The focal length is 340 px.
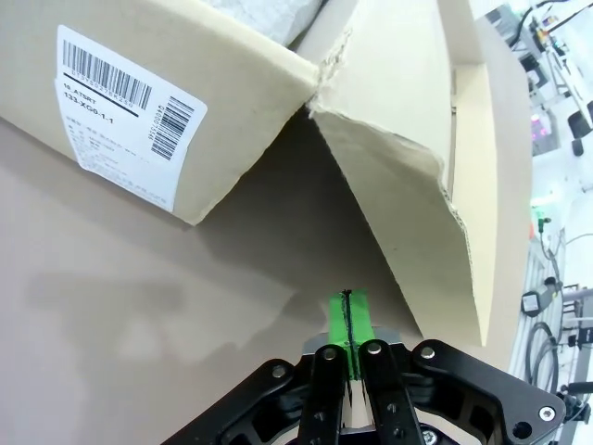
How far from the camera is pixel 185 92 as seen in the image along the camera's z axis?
0.08m

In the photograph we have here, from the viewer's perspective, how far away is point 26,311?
0.11m

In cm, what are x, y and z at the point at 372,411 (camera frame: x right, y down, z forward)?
(1.9, 4.8, 7.9)

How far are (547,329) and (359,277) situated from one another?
0.72m

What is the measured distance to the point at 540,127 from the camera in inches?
81.61

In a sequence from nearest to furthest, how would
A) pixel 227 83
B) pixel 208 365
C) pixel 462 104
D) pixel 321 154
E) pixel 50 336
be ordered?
1. pixel 227 83
2. pixel 50 336
3. pixel 208 365
4. pixel 321 154
5. pixel 462 104

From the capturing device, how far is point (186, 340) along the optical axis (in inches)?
5.93

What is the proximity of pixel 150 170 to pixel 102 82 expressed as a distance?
43mm

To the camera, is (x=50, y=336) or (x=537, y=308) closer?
(x=50, y=336)

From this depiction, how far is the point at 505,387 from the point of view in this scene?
7.8cm

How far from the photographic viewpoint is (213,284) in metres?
0.17

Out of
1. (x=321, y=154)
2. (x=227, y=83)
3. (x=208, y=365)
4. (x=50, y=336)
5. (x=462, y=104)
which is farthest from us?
(x=462, y=104)

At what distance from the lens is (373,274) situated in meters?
0.22

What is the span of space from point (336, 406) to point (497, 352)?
0.916 ft

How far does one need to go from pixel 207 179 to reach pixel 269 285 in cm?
8.3

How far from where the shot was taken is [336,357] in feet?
0.34

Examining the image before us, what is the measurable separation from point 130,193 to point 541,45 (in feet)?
8.59

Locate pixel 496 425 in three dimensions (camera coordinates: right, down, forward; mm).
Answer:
(54, 54, 70)

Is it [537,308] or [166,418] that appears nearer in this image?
[166,418]

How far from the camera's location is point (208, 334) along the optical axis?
0.16m

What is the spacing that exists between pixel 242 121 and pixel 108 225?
102 millimetres

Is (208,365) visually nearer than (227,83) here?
No

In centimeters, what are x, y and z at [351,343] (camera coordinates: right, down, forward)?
(1.9, 4.2, 11.7)
